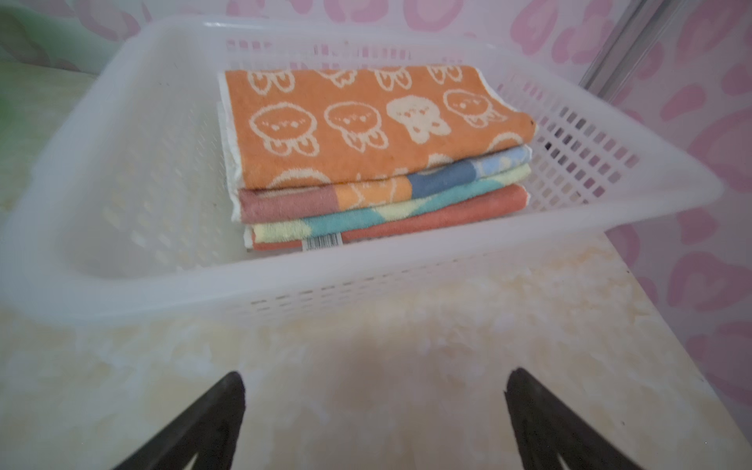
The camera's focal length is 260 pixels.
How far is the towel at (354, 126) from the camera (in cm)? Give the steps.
Physical span ≈ 25.5 cm
Edges: (227, 130), (534, 122)
Apparent span = √((534 − 227)² + (130 − 122)²) = 307 px
Depth = focal length × physical span ÷ apparent span = 260 × 25.5 ÷ 307 = 21.6 cm
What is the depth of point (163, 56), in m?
0.189
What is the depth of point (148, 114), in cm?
15.0
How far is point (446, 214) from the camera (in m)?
0.234
